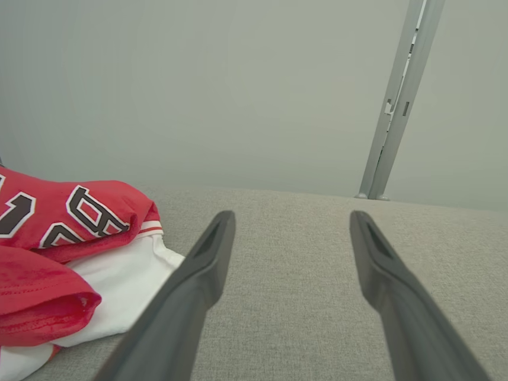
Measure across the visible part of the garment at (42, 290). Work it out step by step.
Physical span ≈ 14.2 cm
Endpoints: (42, 179), (42, 365)
Span in the image = 365 - 179 = 186 px
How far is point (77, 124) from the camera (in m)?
0.692
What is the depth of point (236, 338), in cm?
23.8
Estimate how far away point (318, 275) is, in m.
0.309
